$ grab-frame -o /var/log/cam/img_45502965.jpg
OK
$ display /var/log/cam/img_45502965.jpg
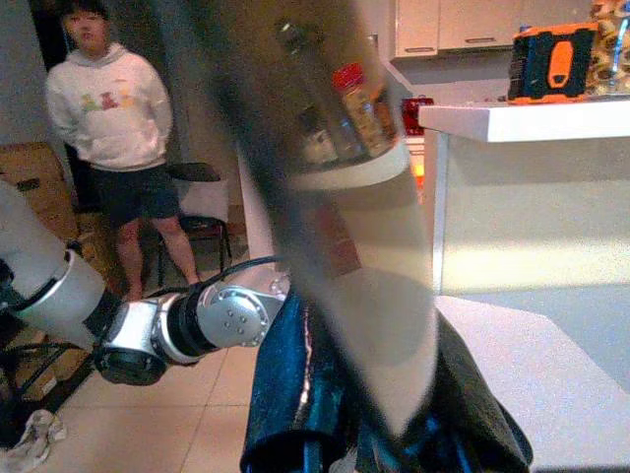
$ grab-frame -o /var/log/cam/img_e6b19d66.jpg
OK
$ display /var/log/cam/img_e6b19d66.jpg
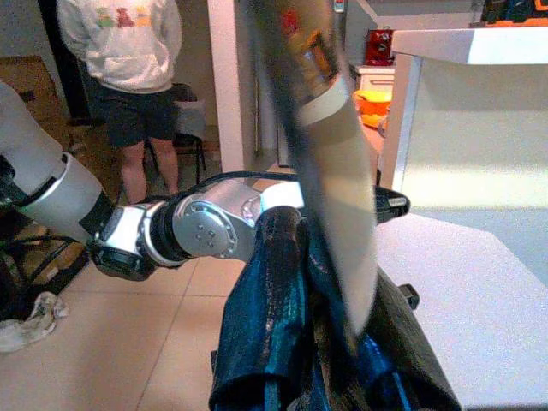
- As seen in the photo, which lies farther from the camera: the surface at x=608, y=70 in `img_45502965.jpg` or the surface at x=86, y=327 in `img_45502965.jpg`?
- the surface at x=608, y=70 in `img_45502965.jpg`
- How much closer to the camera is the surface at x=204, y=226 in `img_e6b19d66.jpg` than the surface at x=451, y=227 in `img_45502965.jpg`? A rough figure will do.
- 42 cm
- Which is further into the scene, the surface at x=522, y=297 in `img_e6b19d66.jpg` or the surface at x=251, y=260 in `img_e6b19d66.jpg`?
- the surface at x=522, y=297 in `img_e6b19d66.jpg`
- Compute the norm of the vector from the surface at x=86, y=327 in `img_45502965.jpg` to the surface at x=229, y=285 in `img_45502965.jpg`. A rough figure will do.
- roughly 14 cm
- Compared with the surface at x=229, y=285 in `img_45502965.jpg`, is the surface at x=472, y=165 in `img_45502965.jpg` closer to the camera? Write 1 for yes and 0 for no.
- 0
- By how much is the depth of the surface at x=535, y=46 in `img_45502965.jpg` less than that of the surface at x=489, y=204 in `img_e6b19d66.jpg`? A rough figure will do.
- 16 cm
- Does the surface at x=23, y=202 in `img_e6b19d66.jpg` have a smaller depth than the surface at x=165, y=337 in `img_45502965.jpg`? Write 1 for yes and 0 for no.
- 1
